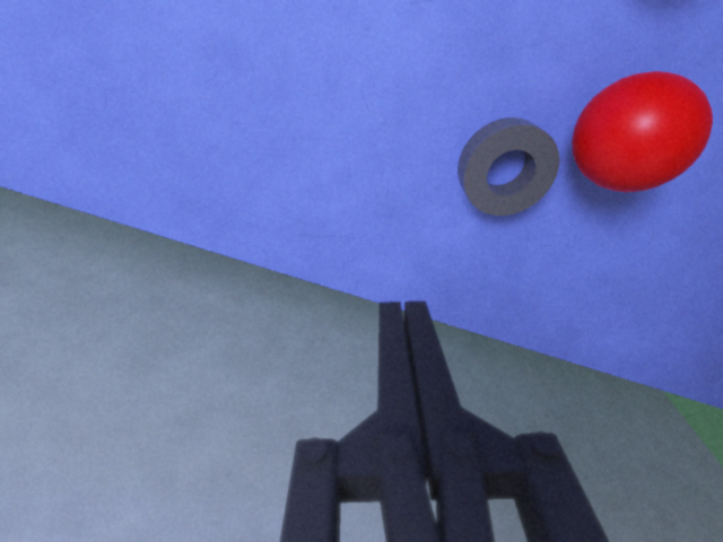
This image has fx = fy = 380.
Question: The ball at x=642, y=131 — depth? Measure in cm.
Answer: Approx. 19.7 cm

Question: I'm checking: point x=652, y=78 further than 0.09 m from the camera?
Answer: Yes

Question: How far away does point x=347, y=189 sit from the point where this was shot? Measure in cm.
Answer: Approx. 27.6 cm

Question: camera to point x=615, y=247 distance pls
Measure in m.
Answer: Approx. 0.312 m

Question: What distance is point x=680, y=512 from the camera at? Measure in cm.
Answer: Approx. 81.4 cm

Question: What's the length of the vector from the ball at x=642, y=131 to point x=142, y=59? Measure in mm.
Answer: Approx. 282 mm

